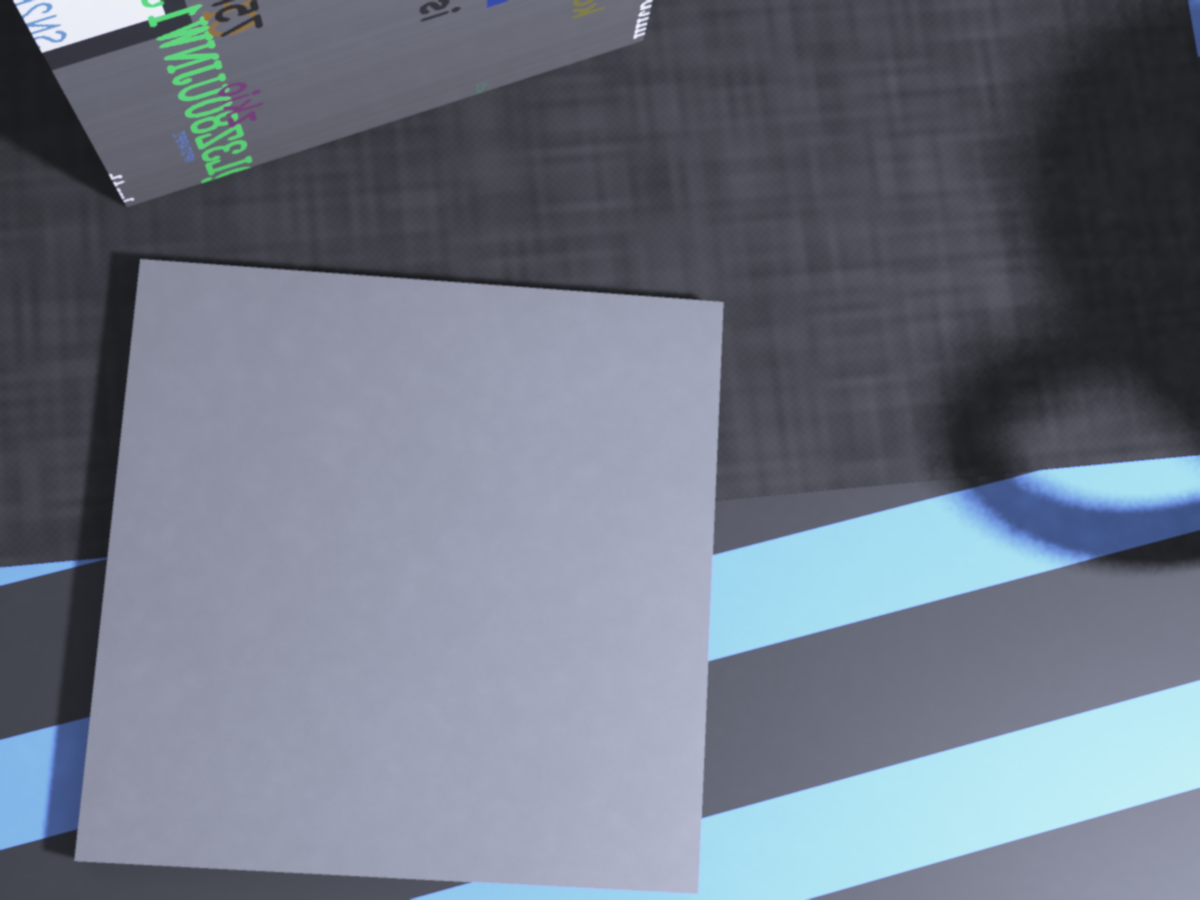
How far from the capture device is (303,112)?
0.983ft

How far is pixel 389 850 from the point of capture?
0.946 feet

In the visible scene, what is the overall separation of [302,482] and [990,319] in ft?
0.401

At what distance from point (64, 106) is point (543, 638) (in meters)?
0.124

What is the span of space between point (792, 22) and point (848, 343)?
0.197ft

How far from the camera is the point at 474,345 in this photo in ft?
1.002

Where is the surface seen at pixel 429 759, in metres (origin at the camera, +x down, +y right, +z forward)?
(0.049, -0.027, 0.291)

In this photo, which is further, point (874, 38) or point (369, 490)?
point (874, 38)

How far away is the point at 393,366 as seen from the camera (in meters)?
0.304

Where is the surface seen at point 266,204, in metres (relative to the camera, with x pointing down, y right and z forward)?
(-0.042, -0.057, 0.314)

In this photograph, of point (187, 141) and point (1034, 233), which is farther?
point (1034, 233)

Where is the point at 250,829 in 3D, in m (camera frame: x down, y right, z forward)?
(0.060, -0.055, 0.287)

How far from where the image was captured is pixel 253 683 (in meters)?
0.292

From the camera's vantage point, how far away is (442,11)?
0.282 m

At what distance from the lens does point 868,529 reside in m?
0.311

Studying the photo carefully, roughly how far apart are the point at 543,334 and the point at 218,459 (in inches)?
2.26

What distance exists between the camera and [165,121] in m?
0.283

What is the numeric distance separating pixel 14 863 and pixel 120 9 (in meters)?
0.136

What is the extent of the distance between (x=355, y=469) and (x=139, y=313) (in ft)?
0.146

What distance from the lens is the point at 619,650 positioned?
0.975 feet

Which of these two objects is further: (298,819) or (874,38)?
(874,38)
